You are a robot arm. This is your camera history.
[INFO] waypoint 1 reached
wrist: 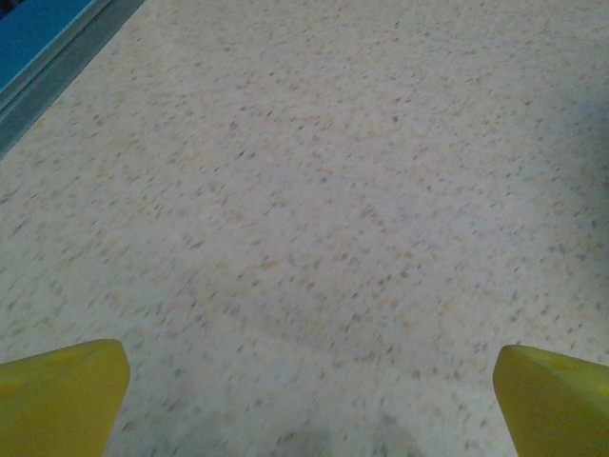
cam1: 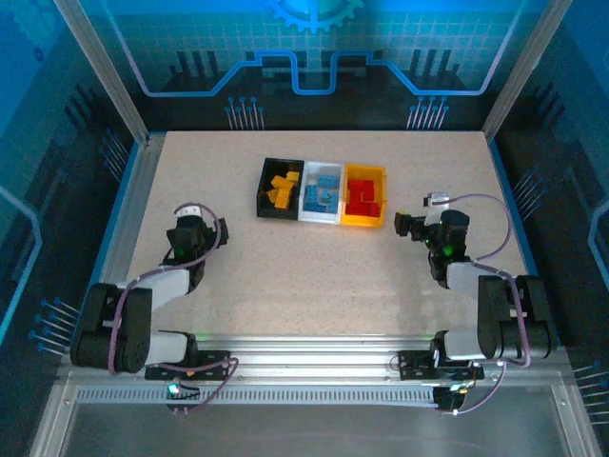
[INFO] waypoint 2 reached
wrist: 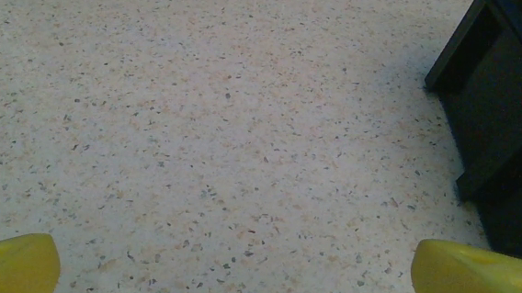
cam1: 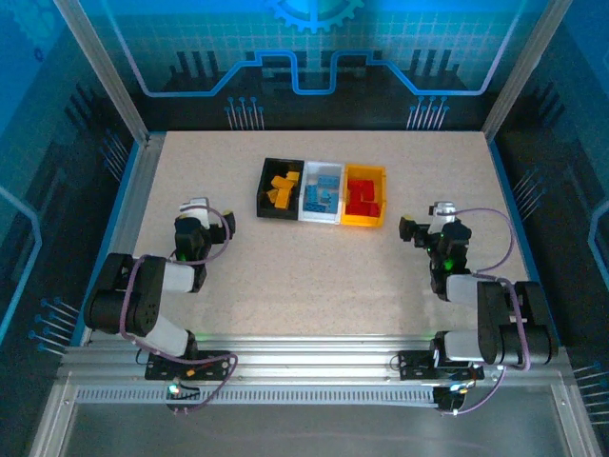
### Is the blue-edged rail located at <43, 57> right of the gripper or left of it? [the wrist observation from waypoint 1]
Left

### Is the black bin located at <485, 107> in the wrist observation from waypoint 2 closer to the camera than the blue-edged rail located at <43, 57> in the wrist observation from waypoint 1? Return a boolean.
True

